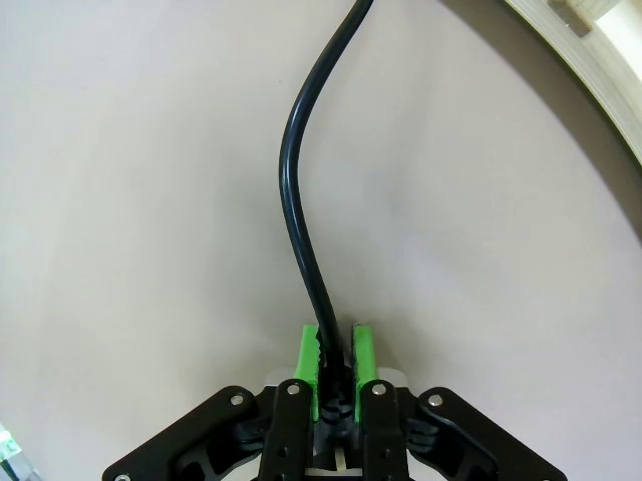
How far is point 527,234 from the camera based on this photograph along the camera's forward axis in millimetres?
155

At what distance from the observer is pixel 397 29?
153 millimetres

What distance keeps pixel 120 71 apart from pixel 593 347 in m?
0.298

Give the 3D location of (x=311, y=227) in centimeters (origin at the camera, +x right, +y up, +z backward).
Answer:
(-0.5, 0.9, -15.7)

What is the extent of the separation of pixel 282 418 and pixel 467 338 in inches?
4.13

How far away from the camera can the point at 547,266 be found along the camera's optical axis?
156 mm

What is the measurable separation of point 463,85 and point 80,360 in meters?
0.244

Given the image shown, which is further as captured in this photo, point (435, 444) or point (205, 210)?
point (205, 210)

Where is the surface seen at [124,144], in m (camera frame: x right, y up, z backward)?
(-0.098, 0.052, -0.158)

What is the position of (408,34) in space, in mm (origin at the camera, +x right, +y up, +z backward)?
(43, 105, -153)

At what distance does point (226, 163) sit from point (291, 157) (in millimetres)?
46

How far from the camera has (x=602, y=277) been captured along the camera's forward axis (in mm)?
155

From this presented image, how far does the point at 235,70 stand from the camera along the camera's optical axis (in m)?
0.156

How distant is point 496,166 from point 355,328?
99 mm

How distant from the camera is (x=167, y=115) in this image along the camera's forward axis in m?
0.157

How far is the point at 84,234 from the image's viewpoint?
0.159m

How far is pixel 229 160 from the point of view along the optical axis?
0.157m

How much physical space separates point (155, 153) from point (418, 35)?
140 mm

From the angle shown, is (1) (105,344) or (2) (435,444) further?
(1) (105,344)

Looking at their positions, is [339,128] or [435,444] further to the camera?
[339,128]

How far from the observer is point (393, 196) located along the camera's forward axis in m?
0.156
